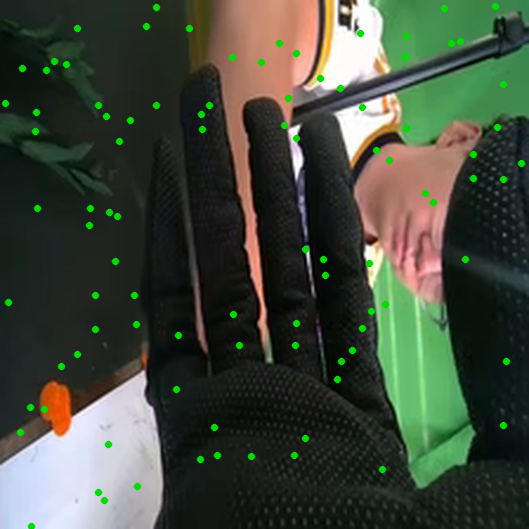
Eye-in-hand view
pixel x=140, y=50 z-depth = 262mm
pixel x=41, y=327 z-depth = 161mm
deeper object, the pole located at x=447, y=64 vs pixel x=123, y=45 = the pole located at x=447, y=64
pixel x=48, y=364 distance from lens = 163mm
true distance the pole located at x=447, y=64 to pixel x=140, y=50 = 448mm
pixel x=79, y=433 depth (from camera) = 178mm
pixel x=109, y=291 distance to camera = 208mm
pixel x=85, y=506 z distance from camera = 180mm
